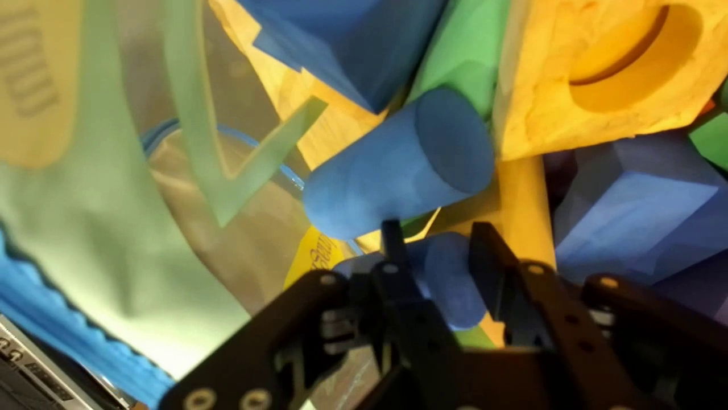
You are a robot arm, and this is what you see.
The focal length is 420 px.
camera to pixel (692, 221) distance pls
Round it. 19 cm
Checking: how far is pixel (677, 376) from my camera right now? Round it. 10 cm
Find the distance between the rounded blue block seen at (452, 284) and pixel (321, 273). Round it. 5 cm
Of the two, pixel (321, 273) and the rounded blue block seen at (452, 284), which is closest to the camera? pixel (321, 273)
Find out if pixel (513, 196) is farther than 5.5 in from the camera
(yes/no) yes
